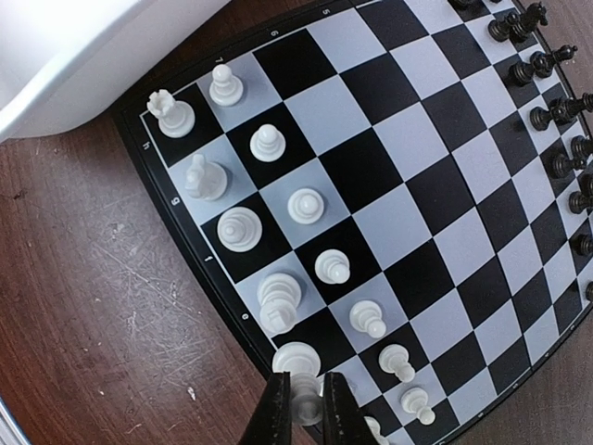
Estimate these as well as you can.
Can you tell how far pixel [459, 83] is from the camera (cm)? Roughly is fine.
15 cm

Can you tell how far pixel [384, 127] is from the camera (cm)? Roughly is fine.
15 cm

Can you tell how far pixel [230, 51] is from the camera (cm)? Roughly is fine.
14 cm

Can you tell how far pixel [535, 368] is from the camera (cm)? Roughly is fine.
16 cm

Can you tell how far pixel [453, 209] is from the camera (cm)? Roughly is fine.
15 cm

Can you tell how far pixel [173, 397] is from the camera (cm)? Roughly is fine.
16 cm

In this photo, does pixel [448, 359] lie less than 11 cm from the point the shot was taken from? Write 1 for yes and 0 for no.
0

